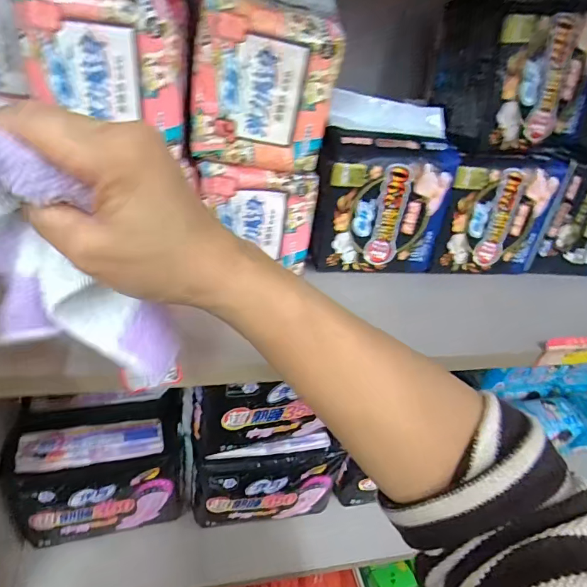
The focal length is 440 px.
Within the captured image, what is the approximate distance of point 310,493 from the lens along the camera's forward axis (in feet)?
1.641

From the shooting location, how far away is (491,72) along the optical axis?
14.90 inches

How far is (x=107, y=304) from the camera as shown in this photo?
0.223 metres

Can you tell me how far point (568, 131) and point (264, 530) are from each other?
1.727 feet

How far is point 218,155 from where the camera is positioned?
1.093 ft

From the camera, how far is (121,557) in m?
0.472

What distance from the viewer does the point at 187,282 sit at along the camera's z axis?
200mm

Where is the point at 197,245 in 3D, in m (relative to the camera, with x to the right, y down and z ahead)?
(-0.043, -0.021, 0.197)

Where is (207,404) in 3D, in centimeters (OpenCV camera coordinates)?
(-8.3, 10.8, 41.4)

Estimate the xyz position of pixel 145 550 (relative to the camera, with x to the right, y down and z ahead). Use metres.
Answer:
(-0.174, 0.301, 0.481)

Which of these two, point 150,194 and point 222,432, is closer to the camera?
point 150,194

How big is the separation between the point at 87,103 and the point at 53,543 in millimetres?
448

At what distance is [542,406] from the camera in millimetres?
666

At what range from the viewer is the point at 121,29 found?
0.907 feet

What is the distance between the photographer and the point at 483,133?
401mm

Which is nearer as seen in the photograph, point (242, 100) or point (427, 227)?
point (242, 100)

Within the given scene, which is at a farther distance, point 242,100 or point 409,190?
point 409,190

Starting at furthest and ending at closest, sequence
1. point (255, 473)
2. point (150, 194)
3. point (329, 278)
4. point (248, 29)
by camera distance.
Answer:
point (329, 278), point (255, 473), point (248, 29), point (150, 194)

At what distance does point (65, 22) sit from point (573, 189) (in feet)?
1.436

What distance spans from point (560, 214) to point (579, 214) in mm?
18

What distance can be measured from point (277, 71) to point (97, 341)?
0.702ft

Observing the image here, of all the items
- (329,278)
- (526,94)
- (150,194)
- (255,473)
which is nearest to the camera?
(150,194)

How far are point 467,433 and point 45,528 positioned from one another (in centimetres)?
43.8
